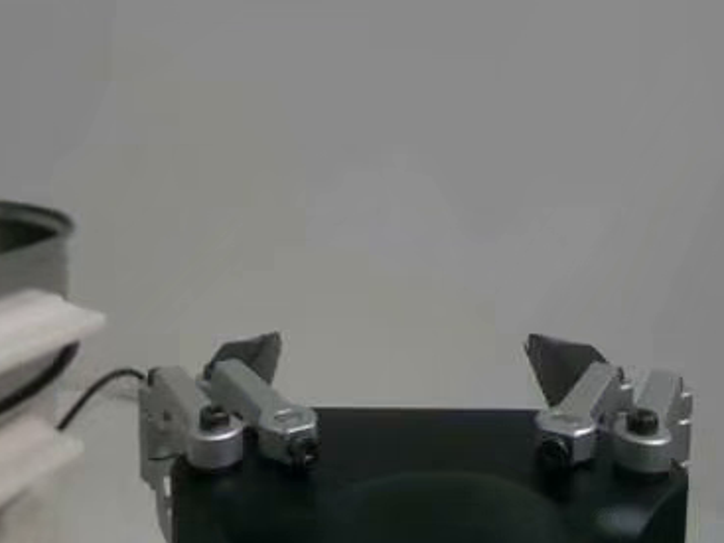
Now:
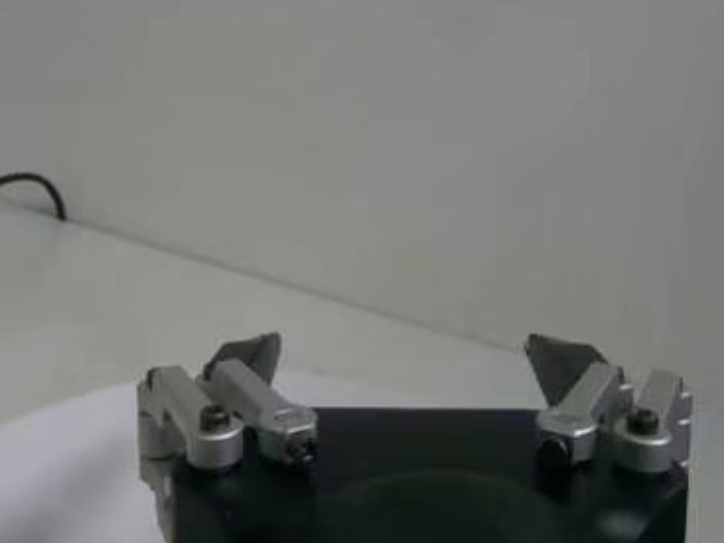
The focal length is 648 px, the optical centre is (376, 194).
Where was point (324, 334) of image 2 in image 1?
hidden
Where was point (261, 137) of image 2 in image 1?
[326, 310]
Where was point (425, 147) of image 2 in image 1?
[477, 303]
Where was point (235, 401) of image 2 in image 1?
on the gripper
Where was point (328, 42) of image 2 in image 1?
[375, 219]
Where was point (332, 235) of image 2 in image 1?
[403, 393]
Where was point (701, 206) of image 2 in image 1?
out of view
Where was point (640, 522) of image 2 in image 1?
on the gripper
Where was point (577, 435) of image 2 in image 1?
on the gripper
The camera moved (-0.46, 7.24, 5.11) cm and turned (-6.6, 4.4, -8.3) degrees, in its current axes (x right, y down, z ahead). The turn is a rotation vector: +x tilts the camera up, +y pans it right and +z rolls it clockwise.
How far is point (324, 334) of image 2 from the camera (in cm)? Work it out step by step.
Match in image 1: hidden, so can't triangulate
Depth by eye ~ 47.0 cm
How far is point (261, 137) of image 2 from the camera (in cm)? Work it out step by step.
Match in image 1: (326, 310)
Lens distortion: small
With the camera's turn undone = (326, 310) rotated by (6.6, -4.4, 8.3) degrees = (266, 223)
Shift in y = 223 - 137 = 86 px
Pixels from centre = 223 - 194 = 29 px
Depth = (focal length * move down - pixels from centre * move ahead) / shift = (648 * 7.24 - 29 * 5.11) / 86 = (4691.52 - 148.19) / 86 = 4543.33 / 86 = 52.8 cm
